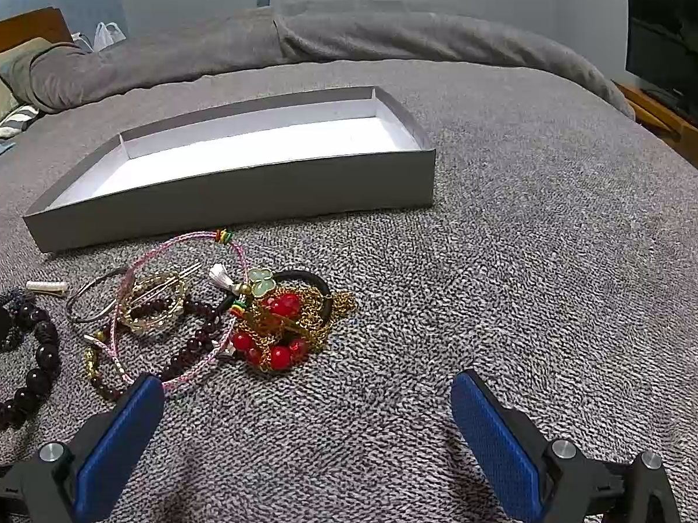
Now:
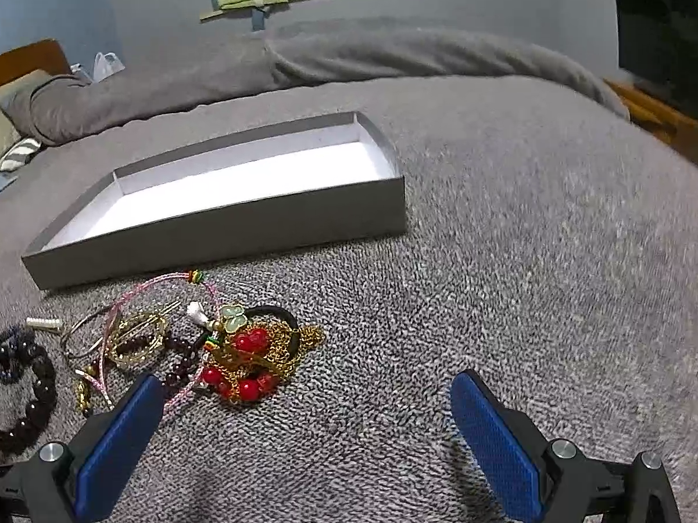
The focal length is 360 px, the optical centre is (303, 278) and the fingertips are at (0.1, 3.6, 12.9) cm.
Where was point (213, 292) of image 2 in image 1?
[241, 253]
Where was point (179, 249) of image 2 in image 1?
[198, 211]
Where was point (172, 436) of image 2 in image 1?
[193, 407]
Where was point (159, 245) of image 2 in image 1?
[176, 205]
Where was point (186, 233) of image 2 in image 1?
[206, 193]
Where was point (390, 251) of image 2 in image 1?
[419, 222]
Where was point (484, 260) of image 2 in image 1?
[512, 238]
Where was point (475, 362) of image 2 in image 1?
[507, 335]
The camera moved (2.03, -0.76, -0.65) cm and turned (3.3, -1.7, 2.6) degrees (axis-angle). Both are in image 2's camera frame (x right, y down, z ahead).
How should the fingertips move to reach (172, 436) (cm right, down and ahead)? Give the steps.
Match in image 1: (193, 407)
Lens distortion: too large to triangulate
Estimated depth ≈ 14.6 cm
Right of the camera ≈ -6.0 cm
Down from the camera ≈ 7.3 cm
Offset = (right, down, depth) - fingertips = (-6.0, 7.3, 14.6) - (0.1, 3.6, 12.9) = (-6.1, 3.7, 1.7) cm
Between the fingers? no
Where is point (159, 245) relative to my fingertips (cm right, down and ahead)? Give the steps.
Match in image 1: (176, 205)
Lens distortion: too large to triangulate
Estimated depth ≈ 21.5 cm
Right of the camera ≈ -9.2 cm
Down from the camera ≈ -2.1 cm
Offset = (right, down, depth) - fingertips = (-9.2, -2.1, 21.5) - (0.1, 3.6, 12.9) = (-9.3, -5.7, 8.6) cm
Between the fingers? no
